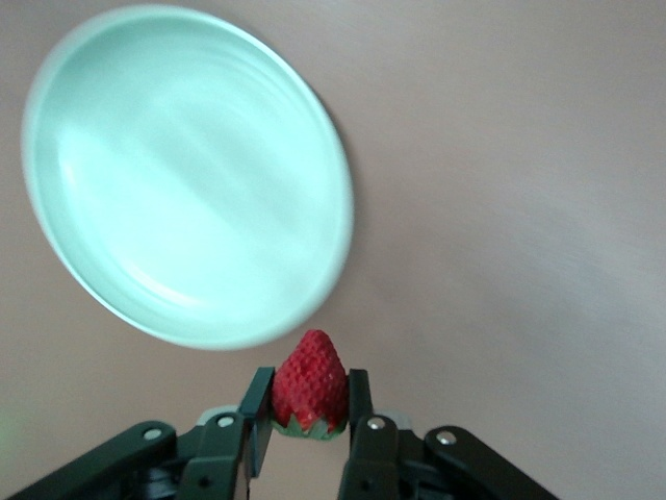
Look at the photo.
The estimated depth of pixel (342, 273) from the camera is 27 centimetres.
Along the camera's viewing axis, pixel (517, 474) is 10 centimetres out.
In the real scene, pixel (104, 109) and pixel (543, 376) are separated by 33 centimetres, point to point.
